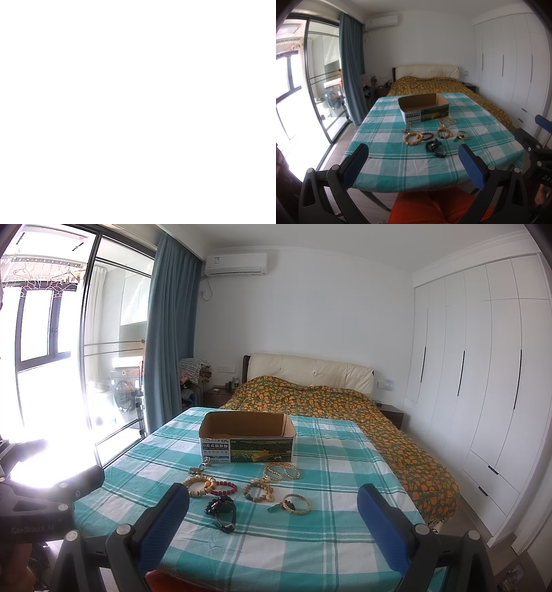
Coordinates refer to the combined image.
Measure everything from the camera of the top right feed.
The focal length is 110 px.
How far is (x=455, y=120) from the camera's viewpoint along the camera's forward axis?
59.1 cm

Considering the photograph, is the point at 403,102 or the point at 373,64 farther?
the point at 373,64

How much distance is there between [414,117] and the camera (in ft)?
1.888

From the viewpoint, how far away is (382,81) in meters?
2.739

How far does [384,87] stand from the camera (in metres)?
2.693

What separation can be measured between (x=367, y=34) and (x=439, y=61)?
6.940 ft

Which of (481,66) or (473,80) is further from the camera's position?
(473,80)

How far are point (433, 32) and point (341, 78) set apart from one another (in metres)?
2.493

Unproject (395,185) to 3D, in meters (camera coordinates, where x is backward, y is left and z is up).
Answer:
(-0.281, 0.057, -0.227)

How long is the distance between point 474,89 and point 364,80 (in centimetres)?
291.0

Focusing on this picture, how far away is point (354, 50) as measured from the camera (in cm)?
186.5

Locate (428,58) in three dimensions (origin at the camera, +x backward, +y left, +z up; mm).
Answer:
(-2494, -412, 1452)

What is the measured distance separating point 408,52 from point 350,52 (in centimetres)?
145.4

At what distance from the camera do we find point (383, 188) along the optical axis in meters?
0.270

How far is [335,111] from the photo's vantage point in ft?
7.150

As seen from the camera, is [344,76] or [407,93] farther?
[407,93]

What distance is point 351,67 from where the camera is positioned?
1.615 m
